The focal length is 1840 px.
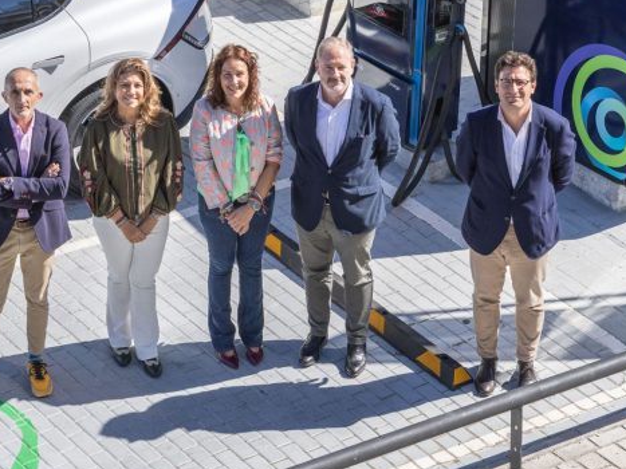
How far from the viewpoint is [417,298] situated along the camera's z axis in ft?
32.8

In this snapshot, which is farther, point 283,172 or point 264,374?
point 283,172

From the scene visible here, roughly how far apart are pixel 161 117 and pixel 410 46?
2.57 meters

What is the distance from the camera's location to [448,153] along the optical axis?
10998 millimetres

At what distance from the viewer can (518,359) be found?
9236 millimetres

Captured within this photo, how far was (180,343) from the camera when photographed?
9.54 meters

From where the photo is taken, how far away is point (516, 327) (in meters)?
9.29

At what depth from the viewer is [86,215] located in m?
10.7

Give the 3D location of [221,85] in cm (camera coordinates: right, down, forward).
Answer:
(-43, -71, 867)

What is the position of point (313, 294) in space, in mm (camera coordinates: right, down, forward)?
(0, 298, 9210)

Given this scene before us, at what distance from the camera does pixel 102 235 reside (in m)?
8.90

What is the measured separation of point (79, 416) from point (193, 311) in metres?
1.12

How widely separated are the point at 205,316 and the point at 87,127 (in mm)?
1565

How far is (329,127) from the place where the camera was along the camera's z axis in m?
8.76

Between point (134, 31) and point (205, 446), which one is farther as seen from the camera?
point (134, 31)

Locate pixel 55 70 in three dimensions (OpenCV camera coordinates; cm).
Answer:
(-145, -92, 1030)

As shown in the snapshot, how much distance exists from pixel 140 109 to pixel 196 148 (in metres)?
0.37

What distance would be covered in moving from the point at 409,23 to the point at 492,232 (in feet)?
7.73

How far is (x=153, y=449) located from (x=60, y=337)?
3.65 feet

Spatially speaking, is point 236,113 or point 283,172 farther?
point 283,172

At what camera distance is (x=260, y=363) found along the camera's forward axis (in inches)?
370
